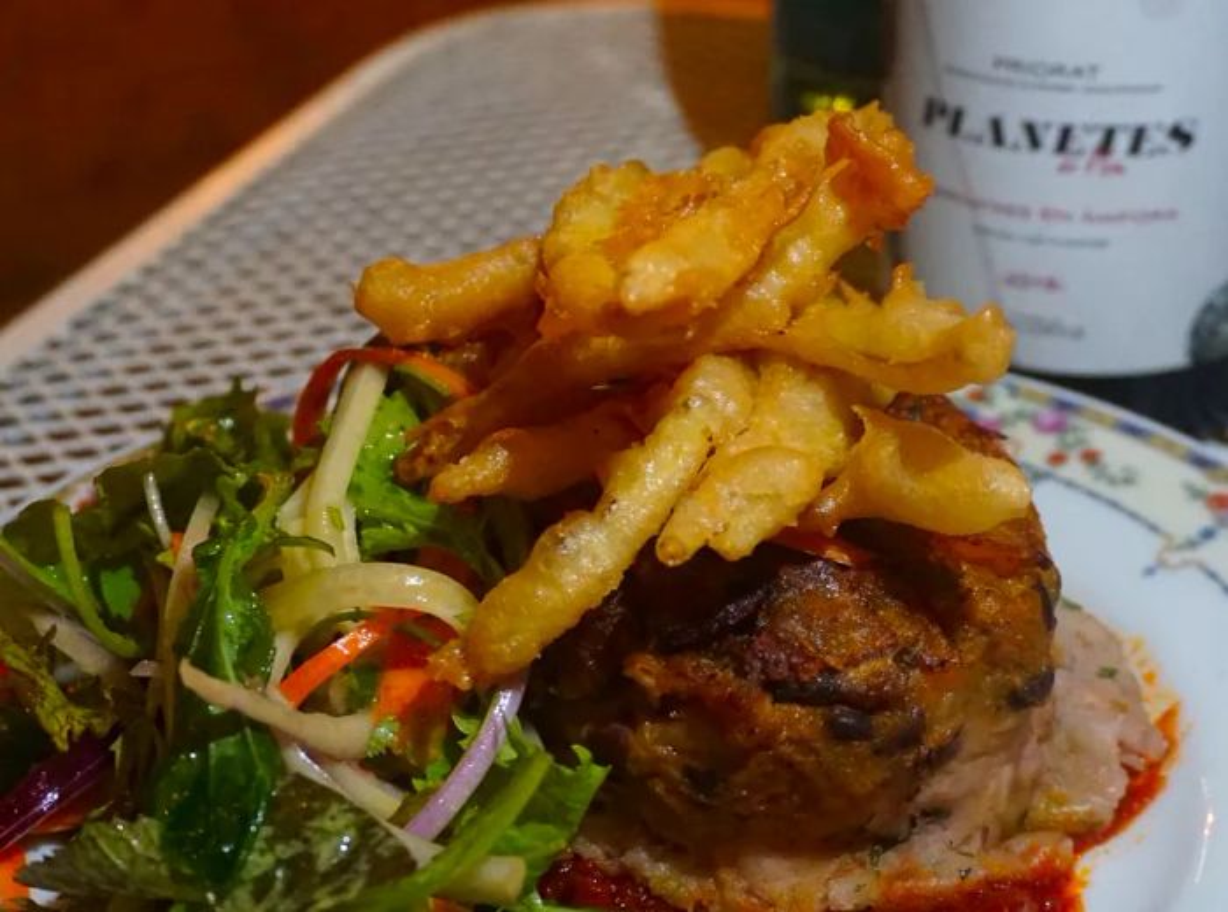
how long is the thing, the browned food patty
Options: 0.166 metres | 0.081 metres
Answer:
0.081 metres
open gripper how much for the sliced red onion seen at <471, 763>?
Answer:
0.005 metres
